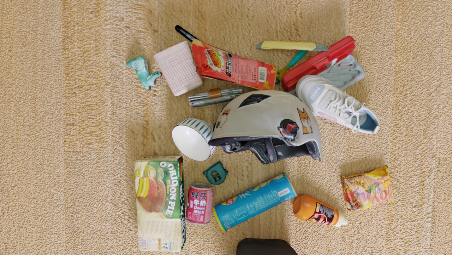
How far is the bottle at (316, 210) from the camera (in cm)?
85.6
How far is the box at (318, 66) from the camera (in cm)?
80.7
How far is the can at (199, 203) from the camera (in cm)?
84.4
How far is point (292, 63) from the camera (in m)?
0.828
